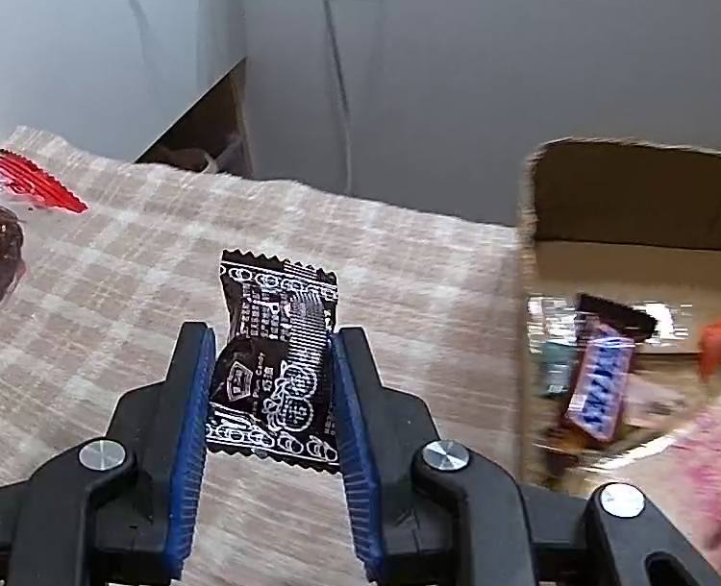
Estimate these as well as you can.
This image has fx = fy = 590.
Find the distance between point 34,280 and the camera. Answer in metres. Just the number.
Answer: 0.30
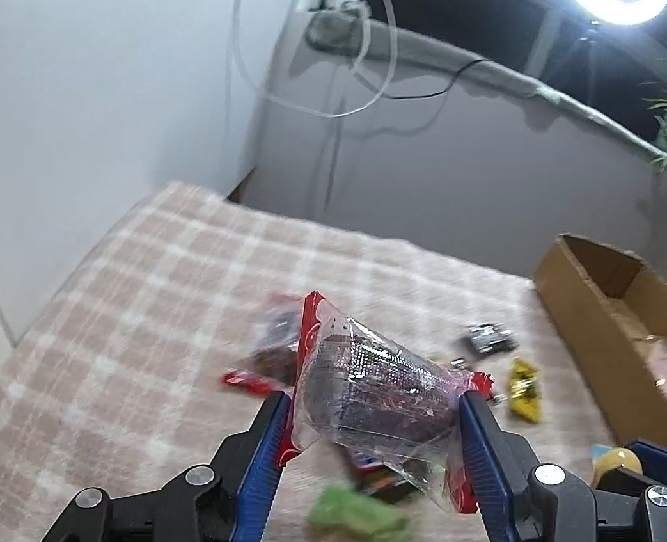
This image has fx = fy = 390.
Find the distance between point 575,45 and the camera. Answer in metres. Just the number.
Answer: 0.58
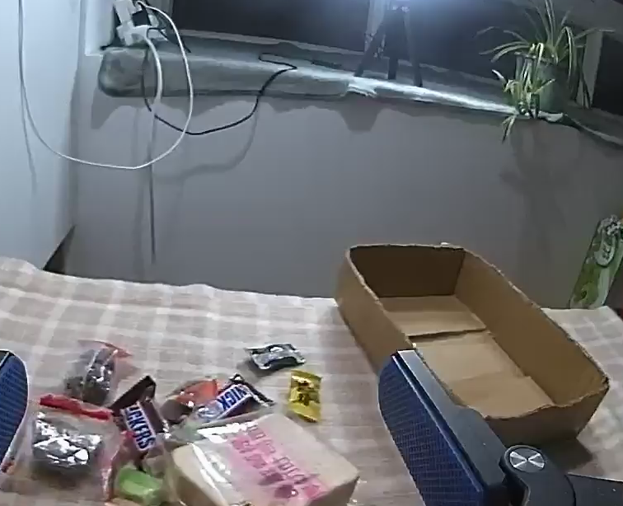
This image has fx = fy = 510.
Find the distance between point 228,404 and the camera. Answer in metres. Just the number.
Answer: 0.34
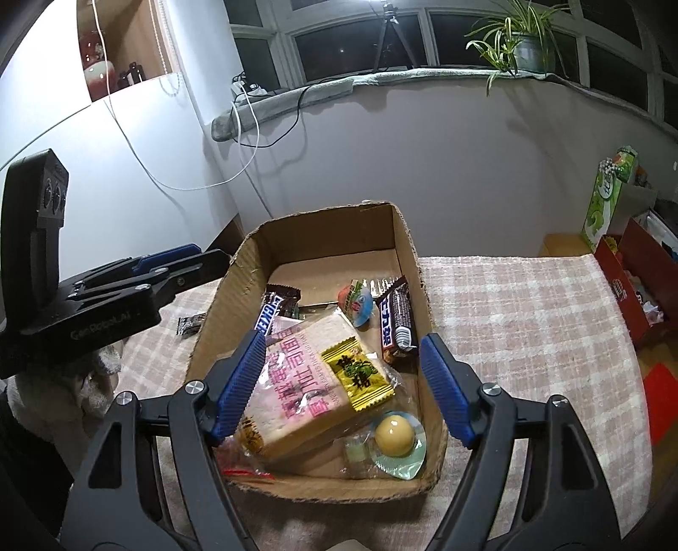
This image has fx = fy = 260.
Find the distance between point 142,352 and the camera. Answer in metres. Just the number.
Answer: 0.26
